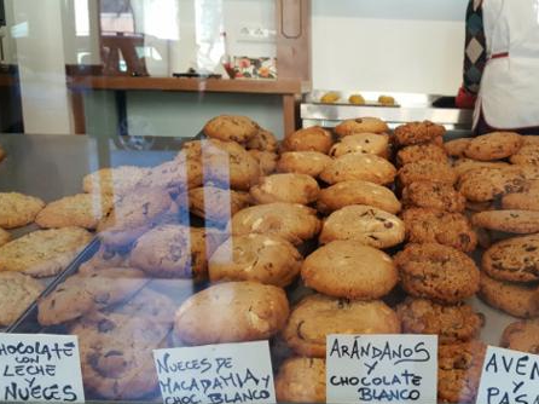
Find the depth of the small round pastry near (335, 322).
(1) 32.8 cm
(2) 17.3 cm
(3) 62.0 cm
Answer:
3
Can you tell how far the white label card near (216, 375) is from the camera?
(1) 235.7 cm
(2) 116.5 cm
(3) 57.5 cm
(4) 477.1 cm
Answer:
3
Give the depth of the point at (148, 304) relative to the camera.
(1) 33.9 cm
(2) 64.4 cm
(3) 122.5 cm
Answer:
2
Next: the point at (239, 306) or the point at (515, 283), which is closer to the camera?
(1) the point at (515, 283)
(2) the point at (239, 306)
Answer:
2
